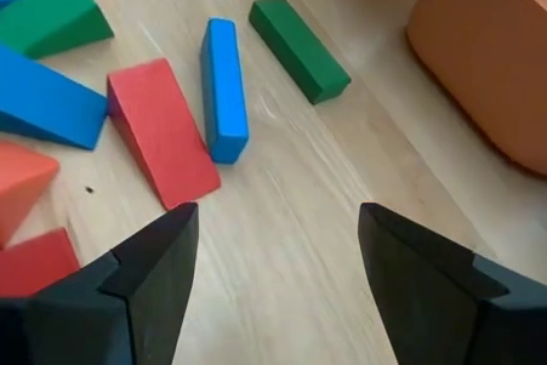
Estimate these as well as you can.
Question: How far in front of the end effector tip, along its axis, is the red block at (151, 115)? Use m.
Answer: Around 0.069 meters to go.

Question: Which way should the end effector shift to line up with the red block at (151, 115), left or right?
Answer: I'd say left.

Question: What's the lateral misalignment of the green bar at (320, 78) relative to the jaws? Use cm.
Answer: Just about 3.3 centimeters right.

